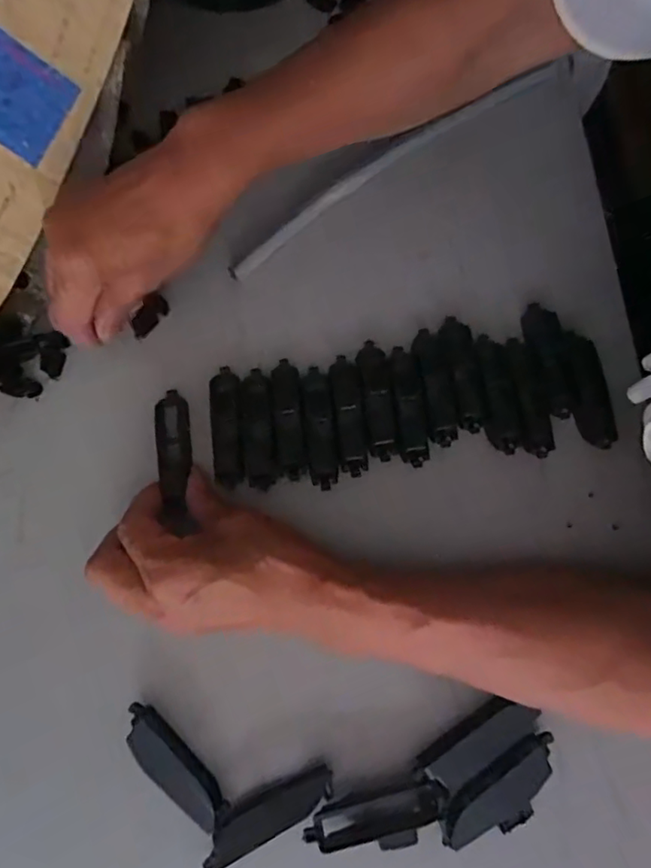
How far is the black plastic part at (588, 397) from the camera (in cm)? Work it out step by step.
Edge pixels: (575, 333), (600, 448)
True size ≈ 7.3 cm
Size in pixels = √((600 − 575)² + (448 − 333)²) = 118 px
Focal length ≈ 590 px
Distance = focal length × true size / size in pixels = 590 × 7.3 / 118 = 36.5 cm
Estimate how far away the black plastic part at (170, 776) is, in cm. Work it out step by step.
Edge pixels: (128, 710), (219, 814)
True size ≈ 7.4 cm
Size in pixels = √((219 − 128)² + (814 − 710)²) = 138 px
Distance = focal length × true size / size in pixels = 590 × 7.4 / 138 = 31.6 cm
